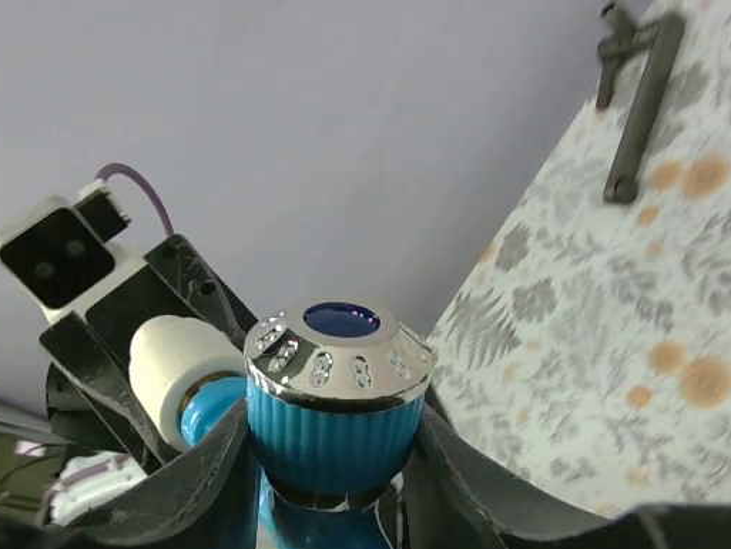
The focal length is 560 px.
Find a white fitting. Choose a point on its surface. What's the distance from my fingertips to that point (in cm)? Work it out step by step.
Where the fingertips would meet: pixel (334, 410), depth ≈ 14.9 cm
White fitting: pixel (175, 350), depth ≈ 17.8 cm
Forward = object depth - fingertip depth = 17.8 - 14.9 = 2.9 cm
Right of the fingertips ≈ -5.1 cm
Down from the fingertips ≈ -1.6 cm
Total distance = √(forward² + right² + down²) = √(2.9² + (-5.1)² + (-1.6)²) = 6.1 cm
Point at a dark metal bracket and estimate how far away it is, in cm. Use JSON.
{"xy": [660, 36], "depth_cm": 53.2}
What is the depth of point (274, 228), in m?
0.722
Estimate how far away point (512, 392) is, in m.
0.604
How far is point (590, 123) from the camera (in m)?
0.617
